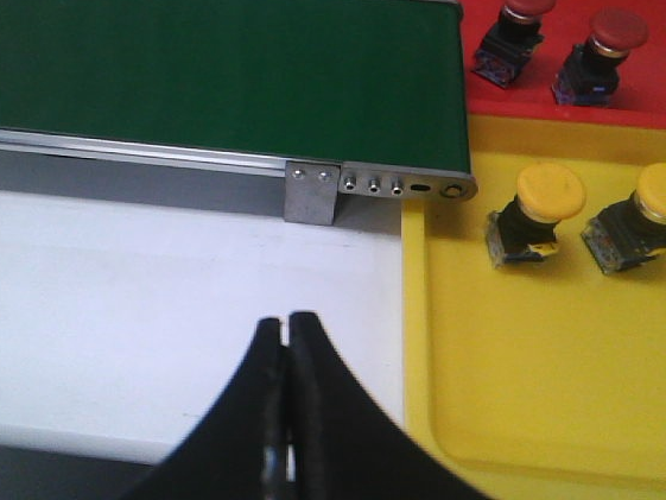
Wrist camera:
Question: Turning the photo upside down by spinning it 180 degrees, on which side would the yellow tray @ <536, 362> appear, left or right? Return JSON.
Answer: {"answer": "left"}

Question: Suppose the yellow tray @ <536, 362> gets nudged to the left in the picture; would it end up more centred? Return JSON.
Answer: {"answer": "yes"}

Question: Taking x to grow rightward, would the offset dx = x_centre - x_object for the yellow button @ <551, 191> be positive or negative? Return JSON.
Answer: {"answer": "negative"}

